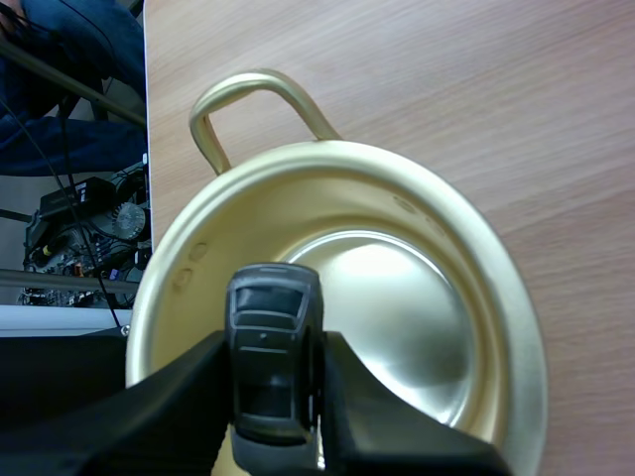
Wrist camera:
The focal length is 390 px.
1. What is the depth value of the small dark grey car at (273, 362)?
10.1 cm
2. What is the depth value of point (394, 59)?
22.3 cm
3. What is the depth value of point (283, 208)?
19.3 cm
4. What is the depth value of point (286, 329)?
10.0 cm
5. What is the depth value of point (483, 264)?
12.4 cm
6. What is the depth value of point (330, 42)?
24.5 cm
